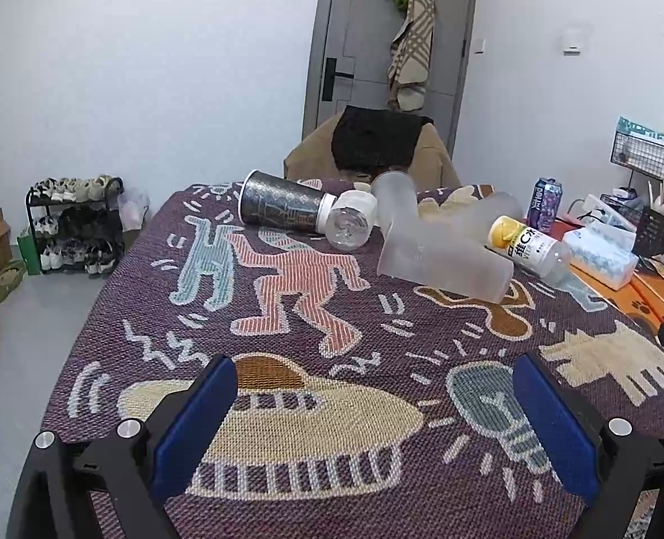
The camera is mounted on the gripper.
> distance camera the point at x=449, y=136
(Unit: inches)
73.6 in
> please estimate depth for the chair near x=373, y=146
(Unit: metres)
1.088 m
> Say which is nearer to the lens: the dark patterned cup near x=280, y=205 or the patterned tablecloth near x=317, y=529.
the patterned tablecloth
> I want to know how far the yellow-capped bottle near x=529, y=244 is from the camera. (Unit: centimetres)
44.5 cm
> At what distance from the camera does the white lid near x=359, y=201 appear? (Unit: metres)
0.491 m
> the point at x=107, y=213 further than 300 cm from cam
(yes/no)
no
